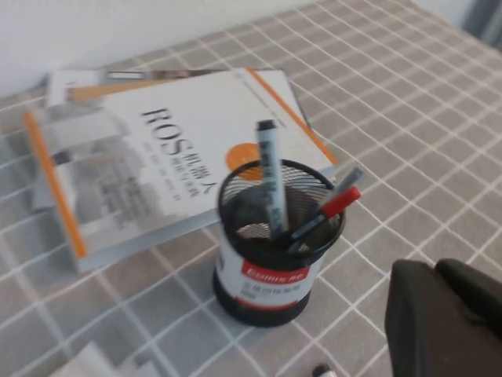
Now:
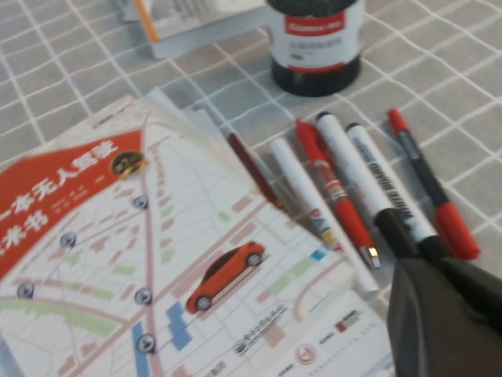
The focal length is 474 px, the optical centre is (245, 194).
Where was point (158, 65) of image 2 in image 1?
[81, 282]
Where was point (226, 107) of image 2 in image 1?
[178, 356]
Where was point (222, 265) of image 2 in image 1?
out of view
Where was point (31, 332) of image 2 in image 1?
out of view
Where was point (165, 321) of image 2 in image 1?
out of view
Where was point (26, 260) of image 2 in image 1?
out of view
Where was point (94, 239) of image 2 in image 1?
out of view
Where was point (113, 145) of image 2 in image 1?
out of view
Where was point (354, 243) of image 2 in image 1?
out of view
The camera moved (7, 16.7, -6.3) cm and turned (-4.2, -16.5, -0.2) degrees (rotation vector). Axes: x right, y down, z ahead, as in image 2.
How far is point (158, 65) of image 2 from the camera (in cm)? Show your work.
Same point in image 1: (81, 282)
Lens distortion: small
With the camera's turn undone = (81, 282) rotated by (4.2, 16.5, 0.2) degrees = (224, 242)
Parallax in y = 242 - 65 = 177 px
Pixels from centre = 242 - 194 = 48 px
Depth = (focal length * move down - pixels from centre * move ahead) / parallax = (474 * 16.7 - 48 * (-6.3)) / 177 = (7915.8 - (-302.4)) / 177 = 8218.2 / 177 = 46.4 cm
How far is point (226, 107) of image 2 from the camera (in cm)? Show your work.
Same point in image 1: (178, 356)
Lens distortion: small
With the camera's turn undone = (178, 356) rotated by (4.2, 16.5, 0.2) degrees = (315, 318)
Parallax in y = 318 - 107 = 211 px
Pixels from centre = 318 - 194 = 124 px
Depth = (focal length * move down - pixels from centre * move ahead) / parallax = (474 * 16.7 - 124 * (-6.3)) / 211 = (7915.8 - (-781.2)) / 211 = 8697 / 211 = 41.2 cm
